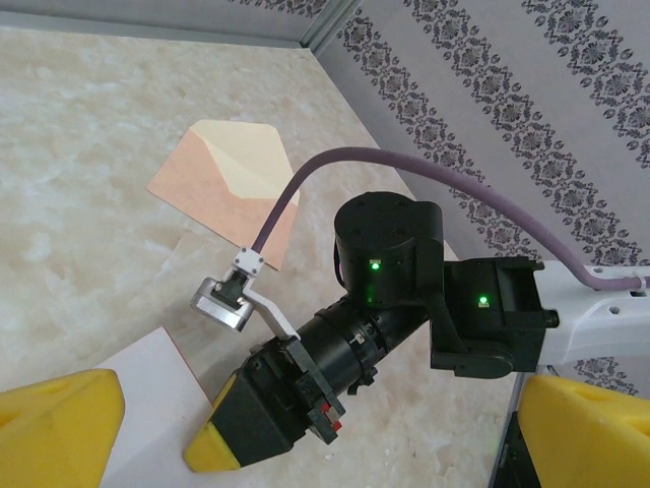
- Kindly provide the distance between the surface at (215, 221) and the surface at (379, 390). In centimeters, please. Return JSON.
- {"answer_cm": 26.4}
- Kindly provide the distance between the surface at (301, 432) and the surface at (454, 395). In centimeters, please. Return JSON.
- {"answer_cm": 35.0}
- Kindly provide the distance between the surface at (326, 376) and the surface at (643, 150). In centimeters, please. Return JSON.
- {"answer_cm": 63.7}
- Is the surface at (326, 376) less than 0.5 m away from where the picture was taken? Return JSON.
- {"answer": true}
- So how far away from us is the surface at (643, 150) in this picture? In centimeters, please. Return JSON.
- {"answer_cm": 60.1}
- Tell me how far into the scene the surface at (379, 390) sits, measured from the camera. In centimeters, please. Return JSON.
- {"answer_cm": 45.7}
